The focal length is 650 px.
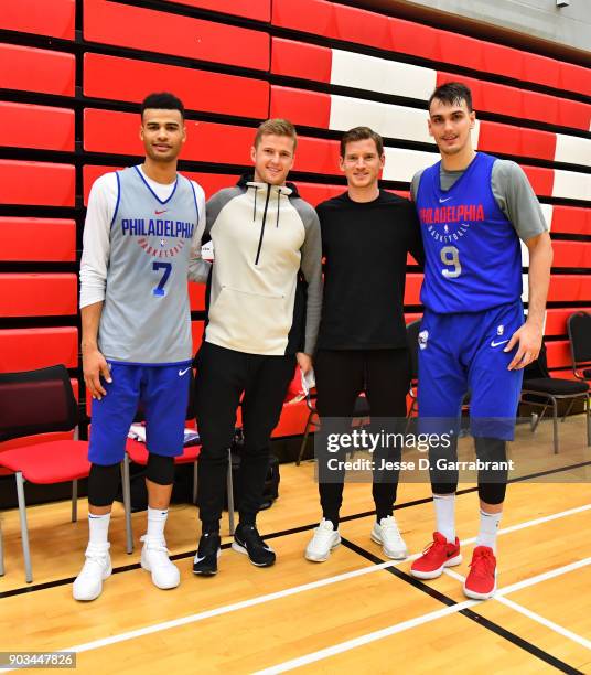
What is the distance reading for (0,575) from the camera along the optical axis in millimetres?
2701

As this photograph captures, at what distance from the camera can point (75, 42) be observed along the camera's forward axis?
3486 millimetres

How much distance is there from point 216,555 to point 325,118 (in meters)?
2.98

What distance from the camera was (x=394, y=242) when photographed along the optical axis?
2.73m

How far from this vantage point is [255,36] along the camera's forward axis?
402cm

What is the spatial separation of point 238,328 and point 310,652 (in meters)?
1.22

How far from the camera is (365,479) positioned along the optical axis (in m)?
4.16

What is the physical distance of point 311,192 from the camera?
434cm

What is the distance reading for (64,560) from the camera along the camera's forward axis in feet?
9.38

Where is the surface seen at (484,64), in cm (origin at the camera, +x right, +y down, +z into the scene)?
(150, -217, 513)

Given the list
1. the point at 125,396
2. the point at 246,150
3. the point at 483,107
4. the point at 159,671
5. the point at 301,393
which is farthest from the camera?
the point at 483,107

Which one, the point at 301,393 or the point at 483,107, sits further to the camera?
the point at 483,107

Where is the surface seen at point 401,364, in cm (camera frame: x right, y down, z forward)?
(46, 12, 279)

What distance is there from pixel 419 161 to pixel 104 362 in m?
3.25

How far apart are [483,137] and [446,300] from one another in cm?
313

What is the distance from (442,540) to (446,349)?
0.85m

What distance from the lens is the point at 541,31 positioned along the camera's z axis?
530cm

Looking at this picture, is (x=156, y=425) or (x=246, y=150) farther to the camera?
(x=246, y=150)

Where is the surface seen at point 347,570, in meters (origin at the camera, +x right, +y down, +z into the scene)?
(0.23, 1.02, 2.81)

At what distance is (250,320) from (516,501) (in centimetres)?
211

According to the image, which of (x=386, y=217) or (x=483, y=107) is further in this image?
(x=483, y=107)

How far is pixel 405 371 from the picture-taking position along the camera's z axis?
110 inches

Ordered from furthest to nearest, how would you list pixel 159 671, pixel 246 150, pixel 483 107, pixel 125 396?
pixel 483 107 → pixel 246 150 → pixel 125 396 → pixel 159 671
